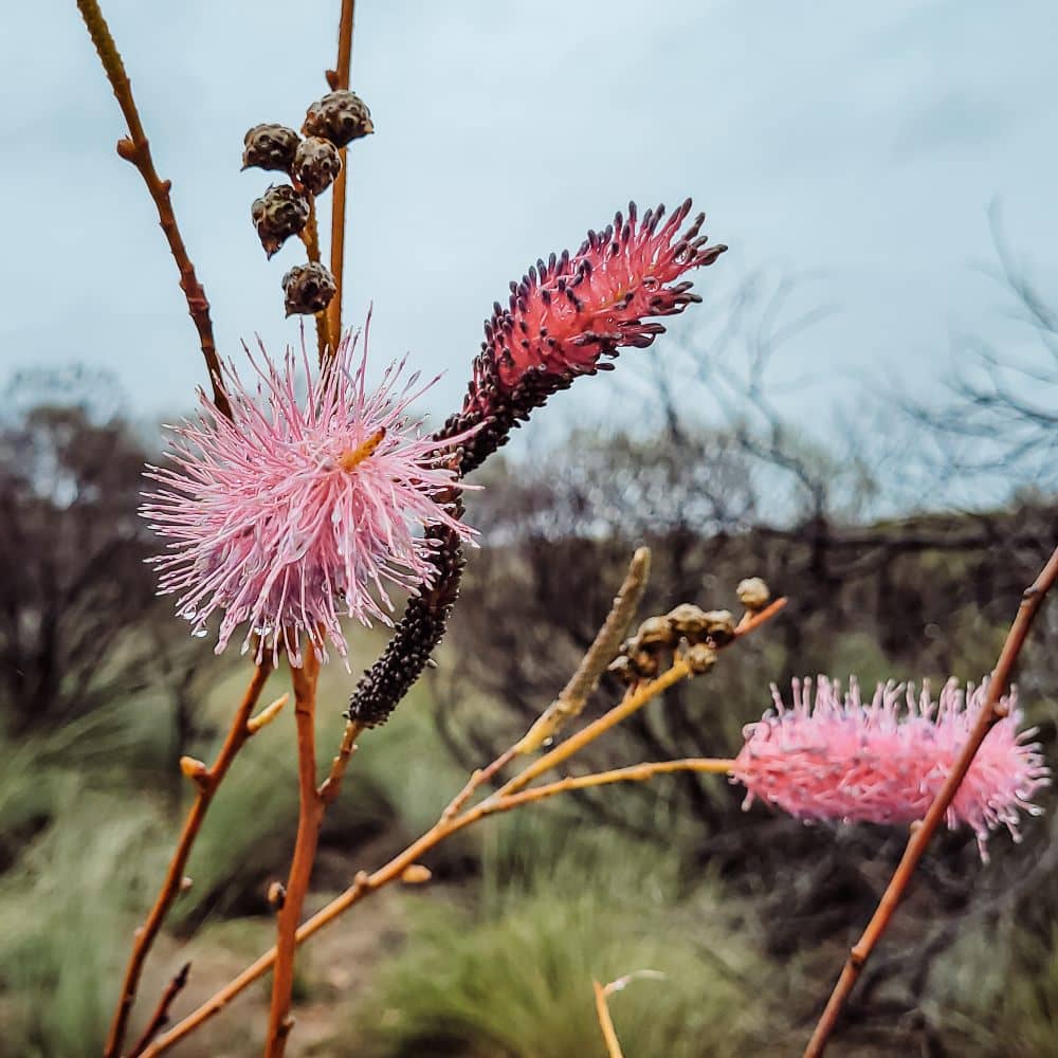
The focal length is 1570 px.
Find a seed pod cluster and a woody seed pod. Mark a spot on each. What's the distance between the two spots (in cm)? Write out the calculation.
Seed pod cluster: at (304, 184), depth ≈ 15.3 cm
Woody seed pod: at (279, 216), depth ≈ 15.1 cm
Gap across the image ≈ 0.4 cm
Depth gap = 15.3 - 15.1 = 0.2 cm
Straight-line distance = √(gap across the image² + depth gap²) = √(0.4² + 0.2²) = 0.4 cm
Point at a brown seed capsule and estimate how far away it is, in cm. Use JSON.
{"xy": [339, 117], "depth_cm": 15.8}
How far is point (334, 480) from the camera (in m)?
0.159
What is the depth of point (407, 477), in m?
0.159
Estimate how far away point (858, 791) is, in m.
0.197
